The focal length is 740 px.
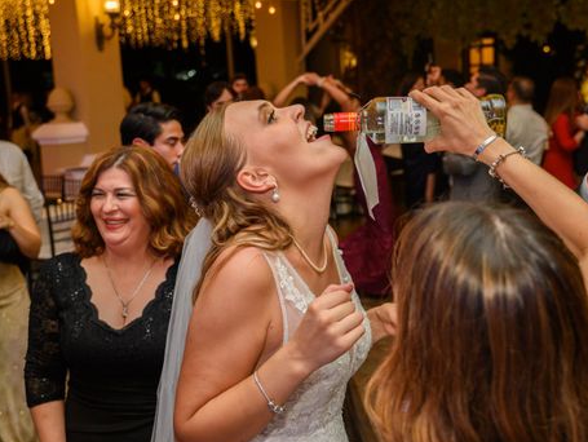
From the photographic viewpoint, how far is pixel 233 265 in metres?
1.43

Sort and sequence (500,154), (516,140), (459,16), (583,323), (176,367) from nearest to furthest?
(583,323) < (500,154) < (176,367) < (516,140) < (459,16)

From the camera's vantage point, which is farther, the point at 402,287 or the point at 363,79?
the point at 363,79

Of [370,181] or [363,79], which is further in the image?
[363,79]

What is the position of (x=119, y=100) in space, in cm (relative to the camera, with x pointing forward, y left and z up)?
(811, 191, 132)

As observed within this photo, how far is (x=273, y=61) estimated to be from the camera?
10908 millimetres

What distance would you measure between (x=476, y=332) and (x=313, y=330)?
46cm

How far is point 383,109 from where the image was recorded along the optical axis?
5.21 ft

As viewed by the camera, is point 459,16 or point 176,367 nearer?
point 176,367

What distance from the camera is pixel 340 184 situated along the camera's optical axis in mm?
7912

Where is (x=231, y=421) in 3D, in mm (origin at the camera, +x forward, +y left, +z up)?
(1348, 114, -368)

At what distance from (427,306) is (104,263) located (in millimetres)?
1386

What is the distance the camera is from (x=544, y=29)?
29.9 feet

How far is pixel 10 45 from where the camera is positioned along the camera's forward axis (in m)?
12.4

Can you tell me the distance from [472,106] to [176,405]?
30.8 inches

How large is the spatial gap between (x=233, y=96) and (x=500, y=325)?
4.15m

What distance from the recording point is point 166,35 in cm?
1196

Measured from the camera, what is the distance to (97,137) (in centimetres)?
777

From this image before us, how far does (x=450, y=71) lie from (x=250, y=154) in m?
4.43

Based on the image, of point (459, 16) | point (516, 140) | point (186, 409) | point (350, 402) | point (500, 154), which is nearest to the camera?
point (500, 154)

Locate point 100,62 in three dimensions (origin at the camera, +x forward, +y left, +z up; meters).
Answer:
(7.85, 2.05, 1.68)

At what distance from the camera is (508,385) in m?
0.79

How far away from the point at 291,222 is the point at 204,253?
10.1 inches
